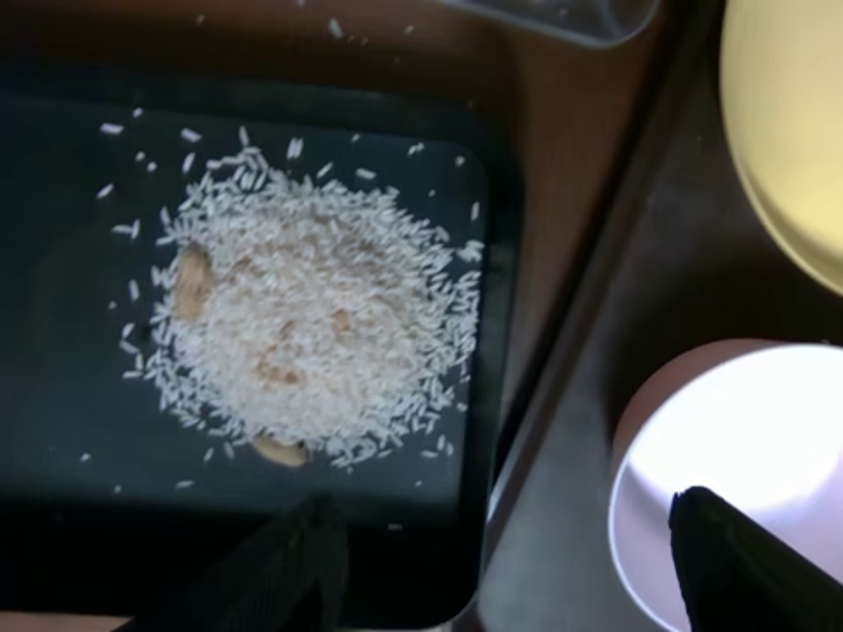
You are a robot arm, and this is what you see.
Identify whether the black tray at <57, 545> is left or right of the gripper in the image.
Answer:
Left
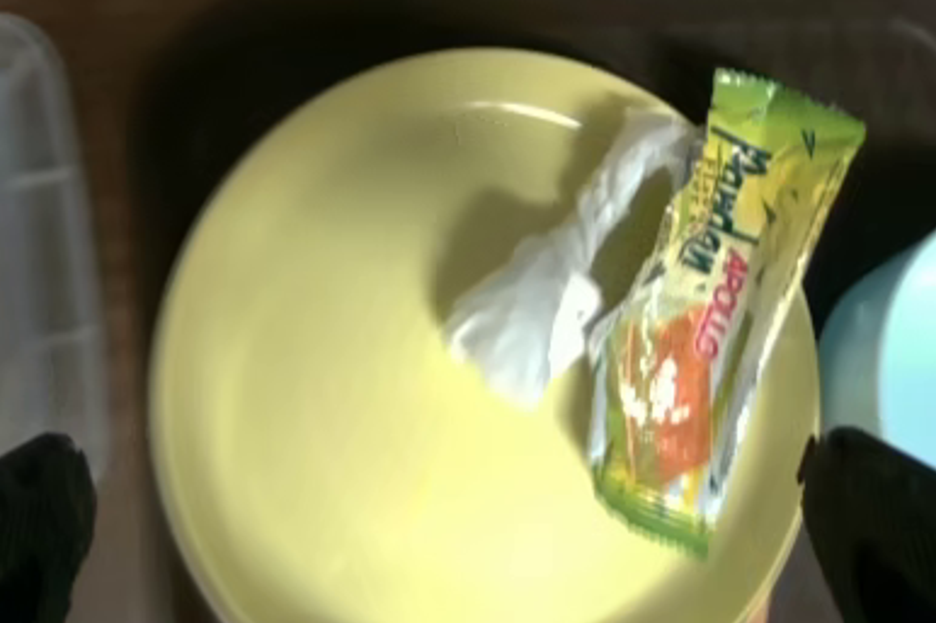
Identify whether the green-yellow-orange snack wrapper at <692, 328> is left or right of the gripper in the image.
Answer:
Right
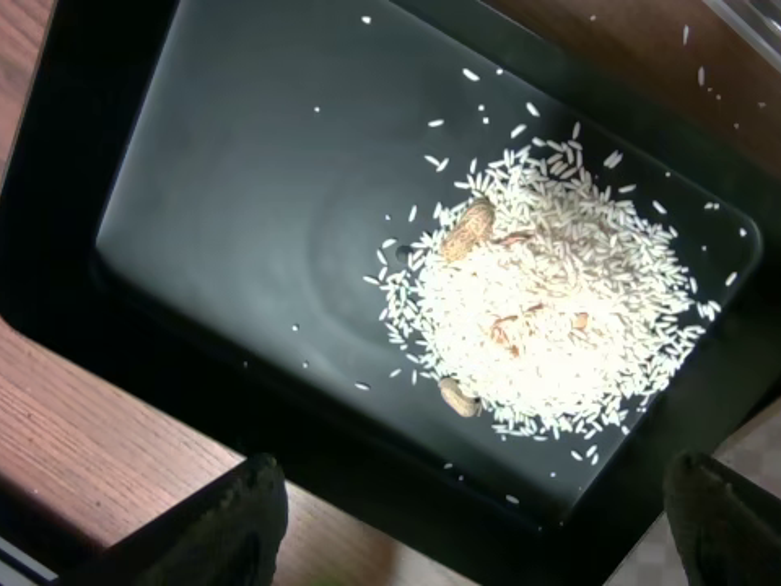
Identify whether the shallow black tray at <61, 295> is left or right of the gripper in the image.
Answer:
Left
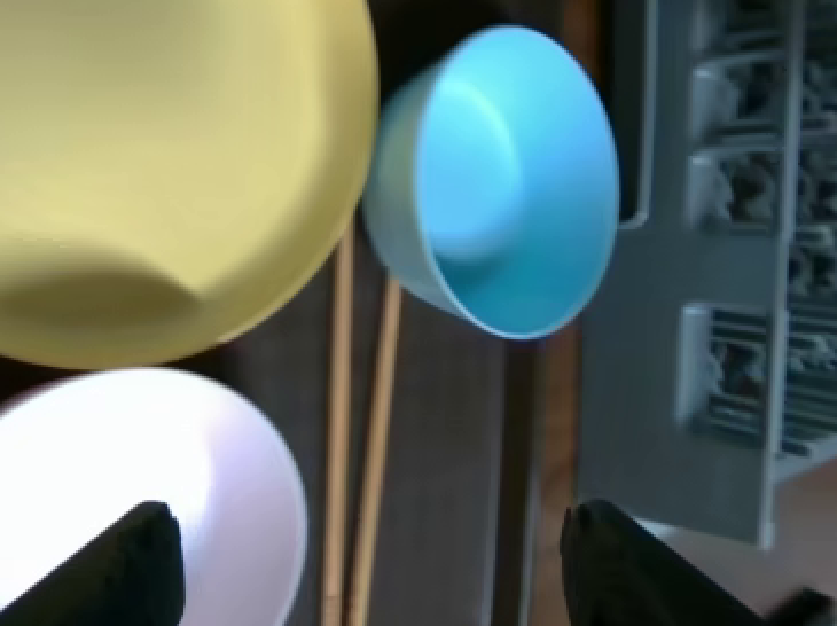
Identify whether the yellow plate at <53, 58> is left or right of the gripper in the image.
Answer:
Left
